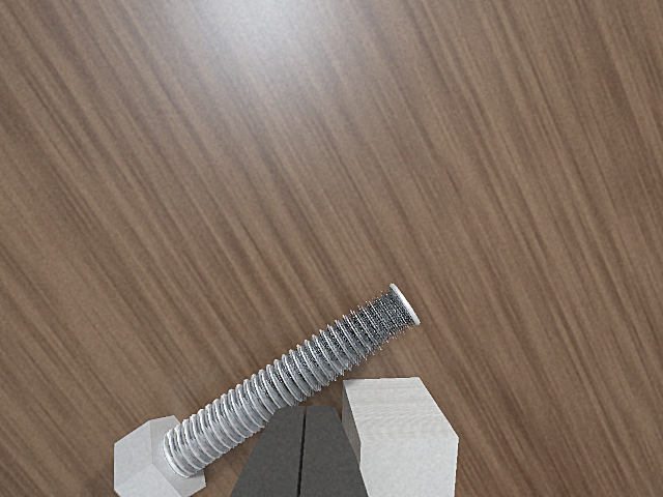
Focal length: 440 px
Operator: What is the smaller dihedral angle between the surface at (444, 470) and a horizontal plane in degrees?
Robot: about 0°
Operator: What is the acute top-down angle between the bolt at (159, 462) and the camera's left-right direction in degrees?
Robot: about 33°
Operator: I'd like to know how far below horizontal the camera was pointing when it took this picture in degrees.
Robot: about 78°
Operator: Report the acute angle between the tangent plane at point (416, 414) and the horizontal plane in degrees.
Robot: about 90°
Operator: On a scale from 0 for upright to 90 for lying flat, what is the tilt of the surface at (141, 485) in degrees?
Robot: about 90°
